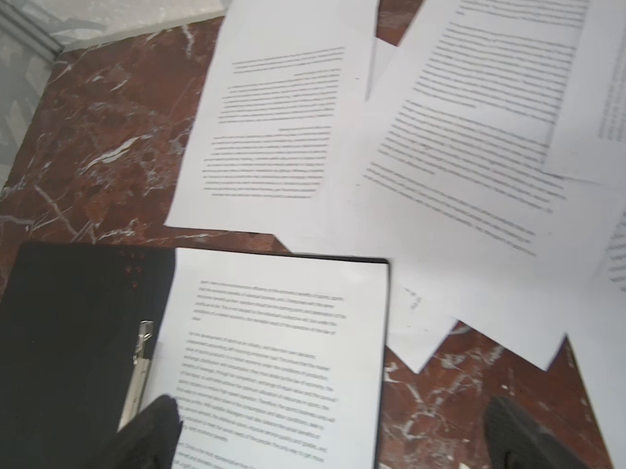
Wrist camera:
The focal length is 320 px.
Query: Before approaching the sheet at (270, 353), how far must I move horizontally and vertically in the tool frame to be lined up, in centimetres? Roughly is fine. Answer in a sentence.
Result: Move 5 cm to the left and 12 cm down.
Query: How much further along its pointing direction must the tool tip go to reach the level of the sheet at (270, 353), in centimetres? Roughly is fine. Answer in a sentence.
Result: The sheet at (270, 353) is 13 cm ahead.
